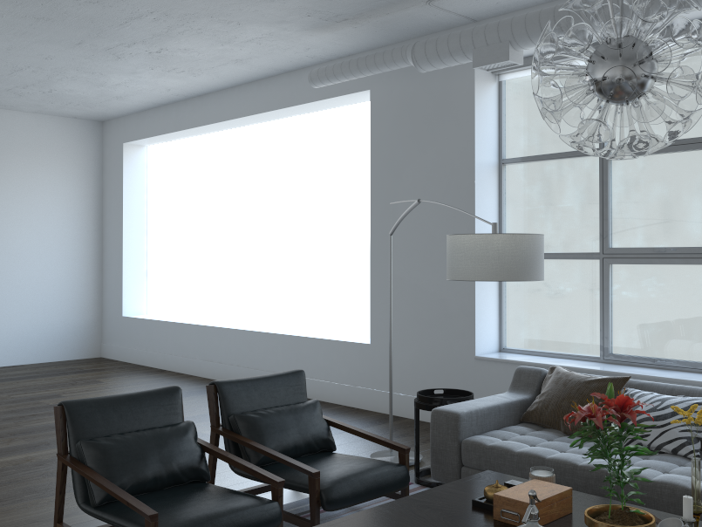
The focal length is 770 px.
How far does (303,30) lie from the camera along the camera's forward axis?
6291 mm

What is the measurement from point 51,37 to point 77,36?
0.24 m

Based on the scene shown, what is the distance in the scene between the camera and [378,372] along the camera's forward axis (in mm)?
6855

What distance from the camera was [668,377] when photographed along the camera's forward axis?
196 inches

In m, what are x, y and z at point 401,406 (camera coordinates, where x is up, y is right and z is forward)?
(-1.22, 0.43, 6.64)

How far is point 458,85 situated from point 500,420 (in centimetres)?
293

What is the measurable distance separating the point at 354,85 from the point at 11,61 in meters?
3.27

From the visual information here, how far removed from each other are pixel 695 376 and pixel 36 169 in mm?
8272

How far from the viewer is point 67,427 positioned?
3622mm

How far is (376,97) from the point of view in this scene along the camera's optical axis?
685cm

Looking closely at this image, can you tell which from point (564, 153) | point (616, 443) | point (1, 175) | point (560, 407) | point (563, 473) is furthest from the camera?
point (1, 175)

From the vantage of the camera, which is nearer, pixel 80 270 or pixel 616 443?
pixel 616 443

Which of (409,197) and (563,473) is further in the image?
(409,197)

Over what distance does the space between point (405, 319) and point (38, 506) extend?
3303mm

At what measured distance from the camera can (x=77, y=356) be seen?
10.4 meters

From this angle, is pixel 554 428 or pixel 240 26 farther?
pixel 240 26

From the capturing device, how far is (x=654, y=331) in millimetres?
17070

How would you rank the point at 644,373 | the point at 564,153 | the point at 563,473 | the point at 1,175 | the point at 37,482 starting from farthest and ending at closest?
the point at 1,175
the point at 564,153
the point at 644,373
the point at 37,482
the point at 563,473

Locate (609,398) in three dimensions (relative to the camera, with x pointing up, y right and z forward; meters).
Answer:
(-0.43, 0.83, 2.49)

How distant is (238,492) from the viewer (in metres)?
3.53

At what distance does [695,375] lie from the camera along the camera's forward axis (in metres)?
5.04

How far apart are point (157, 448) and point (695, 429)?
8.55 feet

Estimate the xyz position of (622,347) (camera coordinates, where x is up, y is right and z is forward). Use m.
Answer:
(-1.80, 5.81, 16.53)
